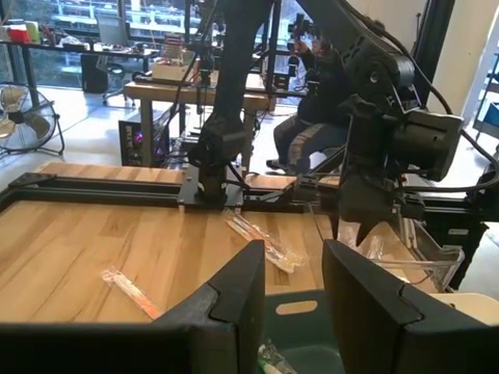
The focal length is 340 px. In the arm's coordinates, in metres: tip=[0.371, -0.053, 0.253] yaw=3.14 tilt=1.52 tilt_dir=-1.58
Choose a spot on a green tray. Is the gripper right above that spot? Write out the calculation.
Green tray: pixel (299, 332)
Where the gripper would land: below the picture
Offset right in the picture ~ 0.045 m
Offset up in the picture ~ 0.192 m
Picture right, in the arm's axes = (cos(yaw), sin(yaw)) = (cos(3.14), sin(3.14)) = (-1.000, 0.002)
Picture up, in the arm's axes = (-sin(yaw), cos(yaw)) = (-0.002, -1.000)
Move = offset right * picture right + offset up * picture up = 0.045 * (-1.000, 0.002) + 0.192 * (-0.002, -1.000) = (-0.045, -0.192) m
Target = tip + move = (0.371, -0.053) + (-0.045, -0.192) = (0.326, -0.245) m
Distance to move = sqrt((-0.045)**2 + (-0.192)**2) = 0.197 m
Lined up (within 0.02 m)? 0.197 >= 0.02, so no
